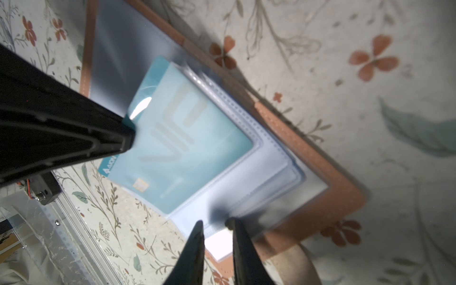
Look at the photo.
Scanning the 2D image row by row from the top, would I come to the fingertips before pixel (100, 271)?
Yes.
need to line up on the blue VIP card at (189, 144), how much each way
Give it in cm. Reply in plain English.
1.6 centimetres to the left and 5.1 centimetres up in the end effector's frame.
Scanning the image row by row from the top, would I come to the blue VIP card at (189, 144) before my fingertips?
Yes.
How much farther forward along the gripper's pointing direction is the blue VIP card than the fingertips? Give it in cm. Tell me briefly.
Close to 0.7 centimetres.
